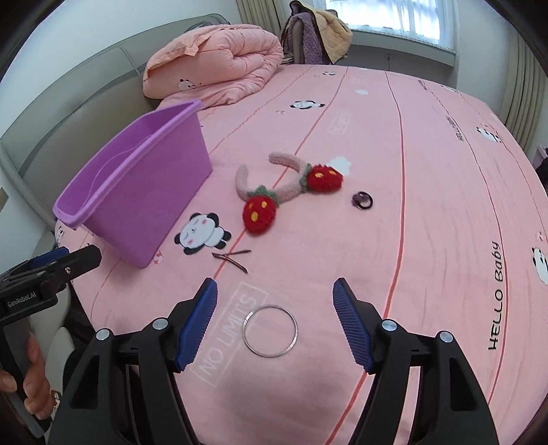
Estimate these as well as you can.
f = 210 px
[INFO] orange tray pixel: orange tray not found
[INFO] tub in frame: yes
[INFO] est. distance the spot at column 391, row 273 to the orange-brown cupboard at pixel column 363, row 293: not in view
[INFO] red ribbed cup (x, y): not in the image
